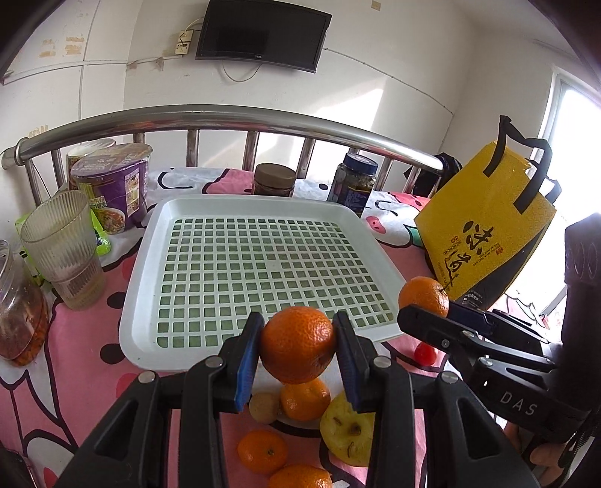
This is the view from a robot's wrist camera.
Roughly how far is the surface at x=225, y=275 from the surface at x=346, y=318 in the actual scene?
17.3 cm
Find out if the surface at x=389, y=176 is farther than 100 cm from the camera
yes
For this image, determine the depth of the surface at x=383, y=360.
7.7 cm
